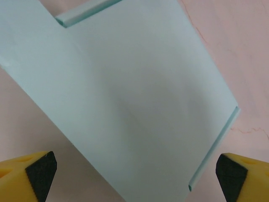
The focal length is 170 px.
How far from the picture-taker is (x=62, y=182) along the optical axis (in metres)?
0.122

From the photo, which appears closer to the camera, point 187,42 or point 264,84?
point 187,42

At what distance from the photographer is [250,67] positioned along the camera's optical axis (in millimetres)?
270

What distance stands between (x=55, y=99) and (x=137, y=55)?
2.48 inches

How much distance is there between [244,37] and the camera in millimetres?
271

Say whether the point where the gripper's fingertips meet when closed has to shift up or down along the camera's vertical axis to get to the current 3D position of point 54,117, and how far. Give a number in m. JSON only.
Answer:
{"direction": "up", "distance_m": 0.025}

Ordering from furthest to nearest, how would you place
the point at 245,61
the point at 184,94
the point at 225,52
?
the point at 245,61 > the point at 225,52 > the point at 184,94

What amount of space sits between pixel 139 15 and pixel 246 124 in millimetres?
228

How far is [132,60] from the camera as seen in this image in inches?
4.56

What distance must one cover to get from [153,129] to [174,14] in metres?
0.100

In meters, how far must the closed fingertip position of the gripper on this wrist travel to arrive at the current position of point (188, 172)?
0.058

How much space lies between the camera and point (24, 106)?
11.7cm

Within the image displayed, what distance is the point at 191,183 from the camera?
0.420 ft

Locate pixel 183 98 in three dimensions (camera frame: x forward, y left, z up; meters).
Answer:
(0.134, -0.040, 0.002)

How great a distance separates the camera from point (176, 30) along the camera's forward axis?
14.0cm

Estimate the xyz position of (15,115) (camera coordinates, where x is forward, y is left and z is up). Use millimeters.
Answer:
(114, 82, -10)

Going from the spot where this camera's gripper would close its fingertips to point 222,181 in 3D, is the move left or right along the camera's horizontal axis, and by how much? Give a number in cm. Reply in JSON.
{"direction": "right", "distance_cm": 4.7}

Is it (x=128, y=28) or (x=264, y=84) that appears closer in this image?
(x=128, y=28)

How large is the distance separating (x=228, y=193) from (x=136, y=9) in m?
0.131

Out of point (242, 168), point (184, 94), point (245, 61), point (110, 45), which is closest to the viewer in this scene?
point (242, 168)

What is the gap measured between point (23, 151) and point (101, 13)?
108mm

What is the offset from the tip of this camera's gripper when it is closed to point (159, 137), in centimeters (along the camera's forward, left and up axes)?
(2.5, -1.7, 0.8)

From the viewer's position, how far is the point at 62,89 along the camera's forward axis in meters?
0.090

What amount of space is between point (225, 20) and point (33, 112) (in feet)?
0.940

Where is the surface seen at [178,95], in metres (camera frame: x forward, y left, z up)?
(0.132, -0.036, 0.005)

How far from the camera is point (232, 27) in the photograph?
259mm

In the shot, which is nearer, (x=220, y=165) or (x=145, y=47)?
(x=220, y=165)
